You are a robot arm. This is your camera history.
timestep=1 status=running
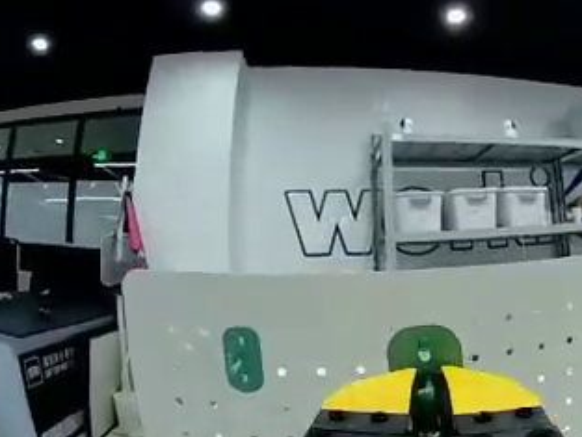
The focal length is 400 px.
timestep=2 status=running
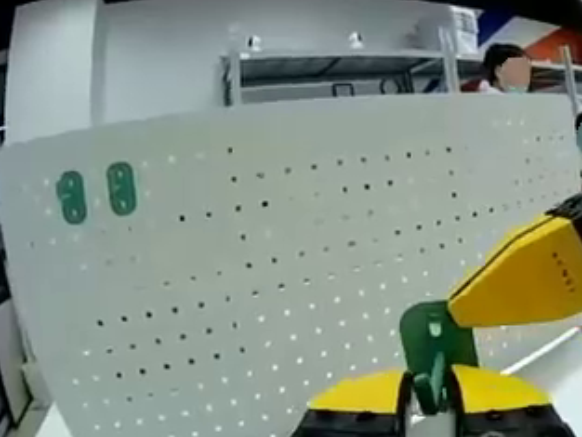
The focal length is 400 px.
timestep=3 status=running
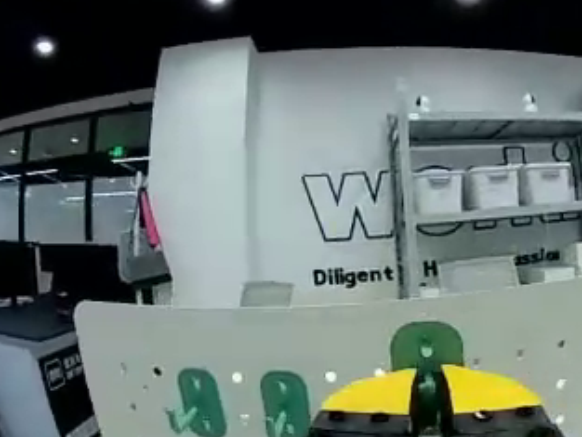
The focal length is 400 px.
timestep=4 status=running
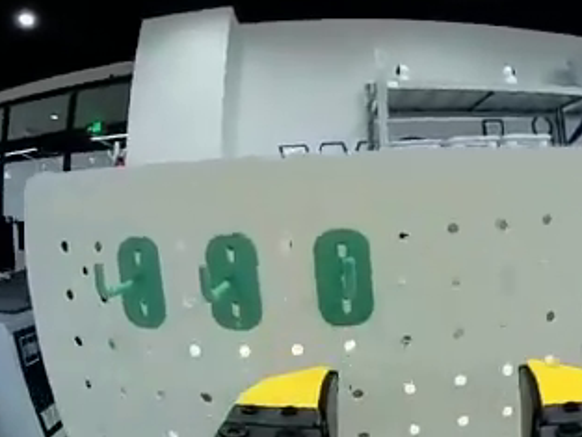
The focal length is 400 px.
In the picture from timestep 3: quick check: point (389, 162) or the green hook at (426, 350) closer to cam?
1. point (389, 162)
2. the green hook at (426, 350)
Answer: 2
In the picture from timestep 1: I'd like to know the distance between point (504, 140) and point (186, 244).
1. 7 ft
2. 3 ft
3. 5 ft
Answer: 1
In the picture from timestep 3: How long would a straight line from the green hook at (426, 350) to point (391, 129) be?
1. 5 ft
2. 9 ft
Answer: 2
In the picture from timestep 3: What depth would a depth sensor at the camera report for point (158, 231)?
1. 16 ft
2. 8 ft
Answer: 2
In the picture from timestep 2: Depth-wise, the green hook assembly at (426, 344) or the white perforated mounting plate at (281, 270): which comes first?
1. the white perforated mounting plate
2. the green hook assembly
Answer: 2
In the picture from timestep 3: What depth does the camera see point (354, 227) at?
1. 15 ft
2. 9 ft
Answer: 2
